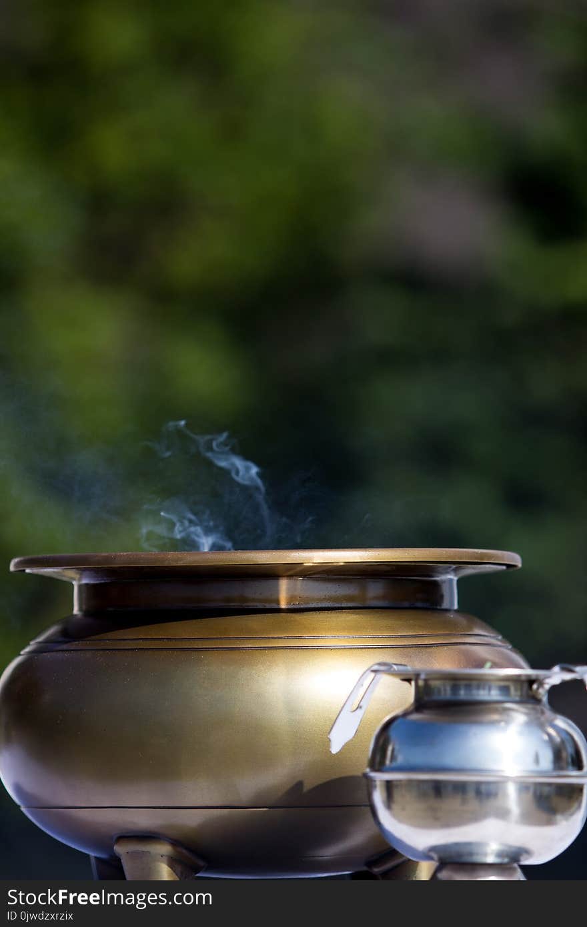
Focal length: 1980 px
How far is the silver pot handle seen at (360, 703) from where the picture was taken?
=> 40.9in.
